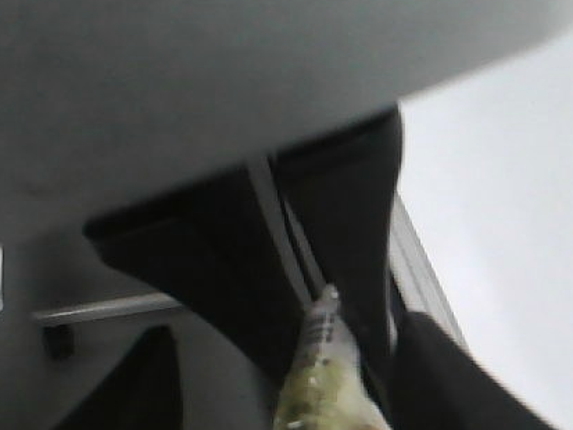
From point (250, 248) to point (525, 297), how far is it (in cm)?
23.2

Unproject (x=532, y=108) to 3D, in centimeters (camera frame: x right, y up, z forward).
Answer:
(13.1, 5.7, 36.1)

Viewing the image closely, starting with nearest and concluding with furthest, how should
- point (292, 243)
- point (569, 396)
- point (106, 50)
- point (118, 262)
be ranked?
point (106, 50), point (118, 262), point (292, 243), point (569, 396)

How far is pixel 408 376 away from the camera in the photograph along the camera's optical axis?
106 millimetres

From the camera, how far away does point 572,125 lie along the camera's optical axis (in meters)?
0.347

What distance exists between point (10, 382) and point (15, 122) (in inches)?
49.65

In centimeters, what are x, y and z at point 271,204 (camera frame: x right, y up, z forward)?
(-0.3, 0.2, 14.1)

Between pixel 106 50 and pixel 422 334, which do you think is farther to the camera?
pixel 422 334

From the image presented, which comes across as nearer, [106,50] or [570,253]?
[106,50]

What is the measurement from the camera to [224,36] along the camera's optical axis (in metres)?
0.040

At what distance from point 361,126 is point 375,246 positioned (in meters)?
0.027

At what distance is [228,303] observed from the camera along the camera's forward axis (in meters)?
0.132

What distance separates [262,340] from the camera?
0.140 metres

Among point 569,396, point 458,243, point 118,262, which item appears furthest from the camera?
point 458,243

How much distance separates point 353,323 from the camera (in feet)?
0.461

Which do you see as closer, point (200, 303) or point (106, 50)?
point (106, 50)

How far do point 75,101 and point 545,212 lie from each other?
0.329m

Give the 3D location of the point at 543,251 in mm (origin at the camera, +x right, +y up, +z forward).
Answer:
(124, -18, 331)

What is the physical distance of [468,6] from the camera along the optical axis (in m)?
0.046

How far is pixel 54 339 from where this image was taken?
4.047ft

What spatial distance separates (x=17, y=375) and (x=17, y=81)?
1.267m

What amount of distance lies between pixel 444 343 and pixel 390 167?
3.0 centimetres

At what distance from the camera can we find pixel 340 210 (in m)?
0.119
